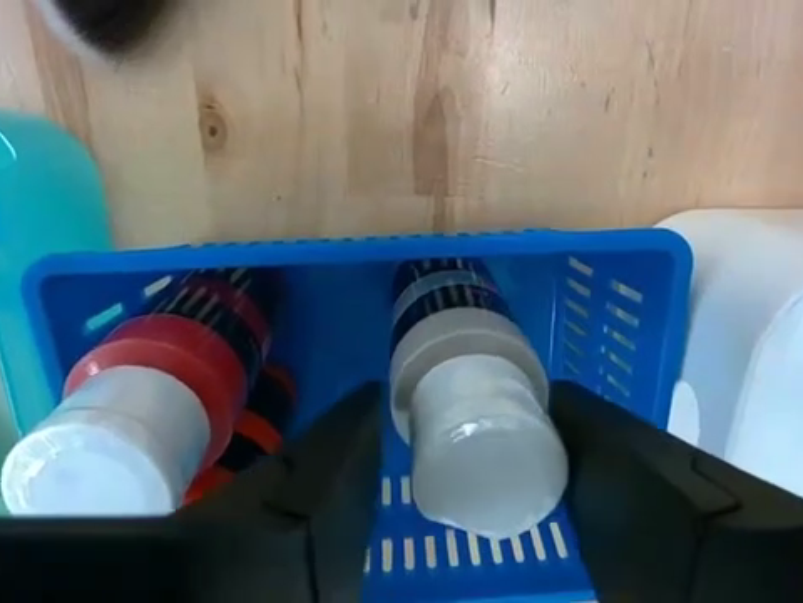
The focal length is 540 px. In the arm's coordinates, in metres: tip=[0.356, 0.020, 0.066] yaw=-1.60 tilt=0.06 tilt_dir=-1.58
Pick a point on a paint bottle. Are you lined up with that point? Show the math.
Paint bottle: pixel (474, 426)
Going straight down, the gripper lands at: (471, 401)
Gap right in the picture ~ -0.003 m
Gap up in the picture ~ 0.007 m (measured parallel to the ground, though from here the point appears below the landing spot)
Picture right, in the arm's axes = (cos(yaw), sin(yaw)) = (cos(-1.60), sin(-1.60)) = (-0.029, -1.000)
Picture up, in the arm's axes = (-sin(yaw), cos(yaw)) = (1.000, -0.029)
Move = gap right * picture right + gap up * picture up = -0.003 * (-0.029, -1.000) + 0.007 * (1.000, -0.029) = (0.007, 0.003) m
New position = tip + move = (0.356, 0.020) + (0.007, 0.003) = (0.363, 0.023) m
Distance to move = sqrt(0.007**2 + 0.003**2) = 0.008 m
Lined up (within 0.02 m)? 0.008 < 0.02, so yes
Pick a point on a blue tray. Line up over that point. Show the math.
Blue tray: pixel (593, 285)
Going straight down, the gripper lands at: (471, 401)
Gap right in the picture ~ 0.045 m
Gap up in the picture ~ 0.005 m
Picture right, in the arm's axes = (cos(yaw), sin(yaw)) = (cos(-1.60), sin(-1.60)) = (-0.029, -1.000)
Picture up, in the arm's axes = (-sin(yaw), cos(yaw)) = (1.000, -0.029)
Move = gap right * picture right + gap up * picture up = 0.045 * (-0.029, -1.000) + 0.005 * (1.000, -0.029) = (0.004, -0.045) m
New position = tip + move = (0.356, 0.020) + (0.004, -0.045) = (0.360, -0.025) m
Distance to move = sqrt(0.004**2 + (-0.045)**2) = 0.045 m
Lined up before moving (within 0.02 m)? 0.045 >= 0.02, so no
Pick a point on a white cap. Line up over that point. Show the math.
White cap: pixel (106, 461)
Going straight down, the gripper lands at: (471, 401)
Gap right in the picture ~ -0.060 m
Gap up in the picture ~ 0.005 m (measured parallel to the ground, though from here the point appears below the landing spot)
Picture right, in the arm's axes = (cos(yaw), sin(yaw)) = (cos(-1.60), sin(-1.60)) = (-0.029, -1.000)
Picture up, in the arm's axes = (-sin(yaw), cos(yaw)) = (1.000, -0.029)
Move = gap right * picture right + gap up * picture up = -0.060 * (-0.029, -1.000) + 0.005 * (1.000, -0.029) = (0.007, 0.060) m
New position = tip + move = (0.356, 0.020) + (0.007, 0.060) = (0.363, 0.080) m
Distance to move = sqrt(0.007**2 + 0.060**2) = 0.060 m
Lined up before moving (within 0.02 m)? 0.060 >= 0.02, so no
